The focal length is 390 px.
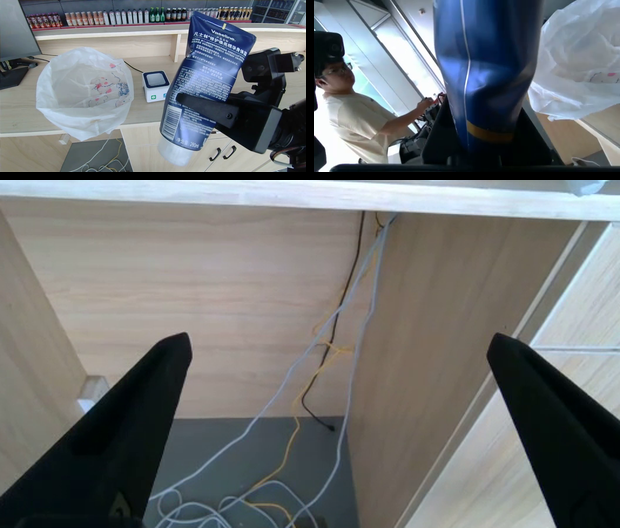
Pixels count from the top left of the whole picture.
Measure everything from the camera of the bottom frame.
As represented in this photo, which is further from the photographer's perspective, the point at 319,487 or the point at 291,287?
the point at 319,487

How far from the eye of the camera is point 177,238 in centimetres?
77.0

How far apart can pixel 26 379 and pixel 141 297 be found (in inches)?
10.72

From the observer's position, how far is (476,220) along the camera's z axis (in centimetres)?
44.8

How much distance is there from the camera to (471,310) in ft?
1.490

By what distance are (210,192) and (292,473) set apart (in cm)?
92.9

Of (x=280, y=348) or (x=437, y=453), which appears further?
(x=280, y=348)

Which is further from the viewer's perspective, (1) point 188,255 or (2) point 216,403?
(2) point 216,403

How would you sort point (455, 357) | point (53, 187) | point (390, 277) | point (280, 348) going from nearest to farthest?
point (53, 187) → point (455, 357) → point (390, 277) → point (280, 348)

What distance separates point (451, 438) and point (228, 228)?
1.818ft

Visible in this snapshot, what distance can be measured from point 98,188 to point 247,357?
759mm

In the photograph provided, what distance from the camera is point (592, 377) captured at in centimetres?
45.3

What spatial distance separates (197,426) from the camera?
3.749 feet

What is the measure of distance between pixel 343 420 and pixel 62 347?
29.69 inches

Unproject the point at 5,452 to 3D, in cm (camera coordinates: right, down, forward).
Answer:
(-56.7, 18.3, 72.0)

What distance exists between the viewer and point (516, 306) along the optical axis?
375mm

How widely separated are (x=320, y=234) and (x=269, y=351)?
340 mm

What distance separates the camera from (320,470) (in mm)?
1088

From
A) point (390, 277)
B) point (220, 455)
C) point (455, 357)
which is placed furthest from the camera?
point (220, 455)

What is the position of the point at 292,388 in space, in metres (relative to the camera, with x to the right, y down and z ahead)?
(-0.051, 0.098, 1.090)

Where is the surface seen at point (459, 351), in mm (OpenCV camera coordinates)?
(184, -2, 481)

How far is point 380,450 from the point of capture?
2.706 ft

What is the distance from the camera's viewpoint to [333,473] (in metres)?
1.085
